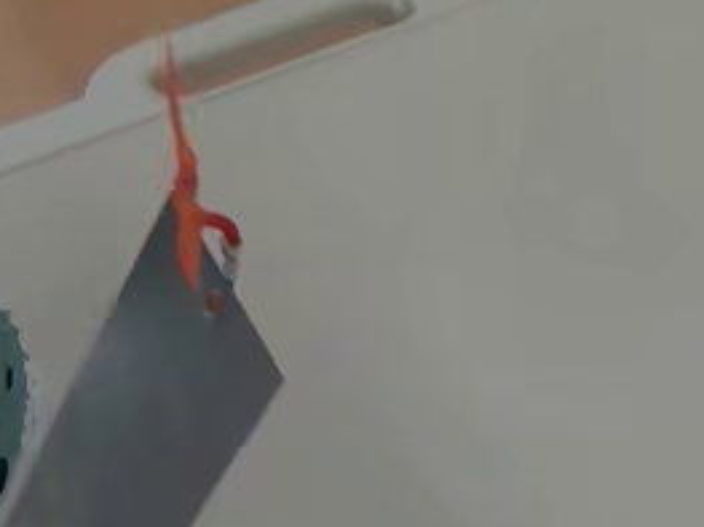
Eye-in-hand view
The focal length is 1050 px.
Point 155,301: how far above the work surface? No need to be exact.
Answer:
Approximately 12 centimetres.
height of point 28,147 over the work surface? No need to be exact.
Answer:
Approximately 0 centimetres.
